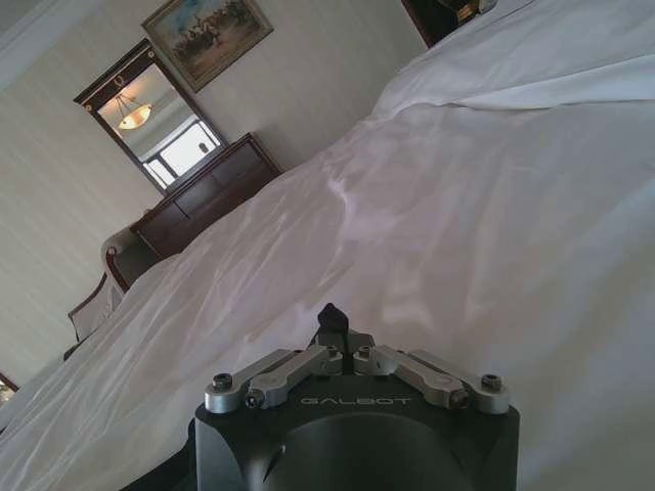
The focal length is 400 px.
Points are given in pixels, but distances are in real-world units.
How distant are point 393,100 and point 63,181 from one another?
3234 mm

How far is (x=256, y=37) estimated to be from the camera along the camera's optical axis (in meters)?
3.119

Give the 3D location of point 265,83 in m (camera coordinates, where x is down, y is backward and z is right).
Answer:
(-1.332, -3.225, -0.466)

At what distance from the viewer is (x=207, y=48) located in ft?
10.197

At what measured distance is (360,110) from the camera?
335.2cm

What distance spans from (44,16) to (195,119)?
126.4 centimetres

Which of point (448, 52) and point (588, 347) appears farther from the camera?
point (448, 52)

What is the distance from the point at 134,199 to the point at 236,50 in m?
1.491

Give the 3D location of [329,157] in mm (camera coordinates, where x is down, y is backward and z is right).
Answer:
(-282, -1241, 17)

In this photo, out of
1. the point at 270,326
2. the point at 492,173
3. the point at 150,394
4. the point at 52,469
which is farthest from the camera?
the point at 52,469

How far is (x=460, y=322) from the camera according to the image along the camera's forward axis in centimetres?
23.2

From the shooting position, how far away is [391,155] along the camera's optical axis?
0.612 meters

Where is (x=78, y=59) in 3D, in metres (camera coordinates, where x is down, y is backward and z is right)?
(-1.449, -3.048, -1.883)

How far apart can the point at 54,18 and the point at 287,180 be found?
288.0cm

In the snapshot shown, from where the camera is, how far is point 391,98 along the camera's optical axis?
1.099 metres

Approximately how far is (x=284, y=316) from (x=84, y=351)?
82.9 centimetres

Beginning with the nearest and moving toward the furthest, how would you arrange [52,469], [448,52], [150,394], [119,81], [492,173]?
[492,173]
[150,394]
[52,469]
[448,52]
[119,81]

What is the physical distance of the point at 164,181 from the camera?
331.6 centimetres

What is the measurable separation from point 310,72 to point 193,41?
929mm

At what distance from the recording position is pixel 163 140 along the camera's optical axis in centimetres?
323.6

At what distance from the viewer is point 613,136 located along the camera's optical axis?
26.6 centimetres

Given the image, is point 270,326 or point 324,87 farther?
point 324,87

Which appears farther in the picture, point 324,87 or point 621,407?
point 324,87
